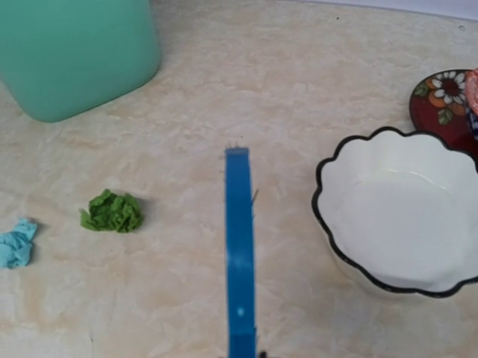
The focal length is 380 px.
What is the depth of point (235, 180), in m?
0.124
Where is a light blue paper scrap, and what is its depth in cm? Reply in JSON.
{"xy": [16, 242], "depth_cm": 29.9}
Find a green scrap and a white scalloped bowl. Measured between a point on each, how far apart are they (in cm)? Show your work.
Green scrap: at (113, 212), depth ≈ 29.7 cm
White scalloped bowl: at (396, 198), depth ≈ 29.4 cm
Gap across the image ≈ 22.8 cm
Depth gap = 29.7 - 29.4 = 0.3 cm
Total distance = √(gap across the image² + depth gap²) = √(22.8² + 0.3²) = 22.8 cm
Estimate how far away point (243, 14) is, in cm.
51.9
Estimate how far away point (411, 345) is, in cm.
23.1
